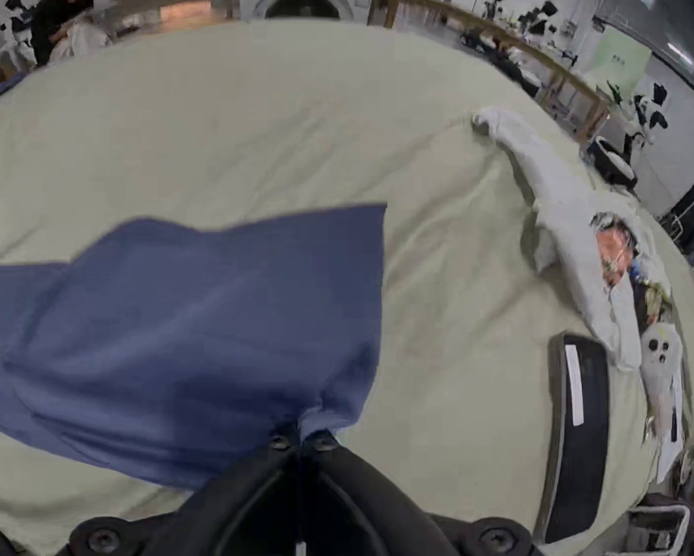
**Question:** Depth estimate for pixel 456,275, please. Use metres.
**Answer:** 0.197m.

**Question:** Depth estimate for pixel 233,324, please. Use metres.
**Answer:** 0.139m.

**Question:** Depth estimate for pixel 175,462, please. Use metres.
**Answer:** 0.101m.

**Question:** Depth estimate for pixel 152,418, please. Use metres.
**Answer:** 0.107m.

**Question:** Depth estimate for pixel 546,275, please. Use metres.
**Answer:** 0.221m.

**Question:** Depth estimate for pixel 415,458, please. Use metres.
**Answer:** 0.134m.

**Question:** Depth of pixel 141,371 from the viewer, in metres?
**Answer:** 0.117m.

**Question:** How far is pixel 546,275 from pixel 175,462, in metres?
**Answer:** 0.308m.

